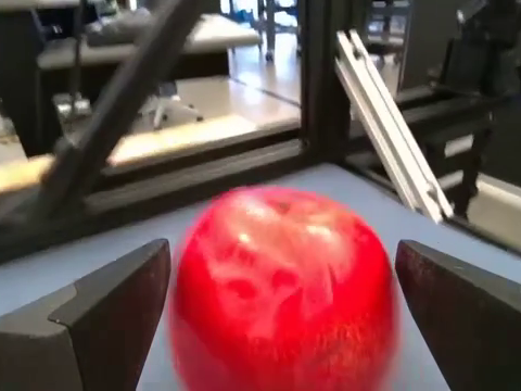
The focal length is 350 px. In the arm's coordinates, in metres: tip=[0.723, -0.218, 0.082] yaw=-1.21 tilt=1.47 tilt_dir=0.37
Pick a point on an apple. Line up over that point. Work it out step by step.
Apple: pixel (284, 287)
Going straight down, the gripper lands at: (281, 260)
Error right in the image ≈ 0.000 m
Error up in the image ≈ -0.020 m
Image right, in the arm's axes = (cos(yaw), sin(yaw)) = (cos(-1.21), sin(-1.21)) = (0.353, -0.936)
Image up, in the arm's axes = (-sin(yaw), cos(yaw)) = (0.936, 0.353)
Move = error right × image right + error up × image up = 0.000 × (0.353, -0.936) + (-0.020) × (0.936, 0.353) = (-0.019, -0.007) m
New position = tip + move = (0.723, -0.218) + (-0.019, -0.007) = (0.704, -0.225) m
Distance to move = √((-0.019)² + (-0.007)²) = 0.02025 m
Already lined up (within 0.02 m)? 0.02025 ≥ 0.02, so no
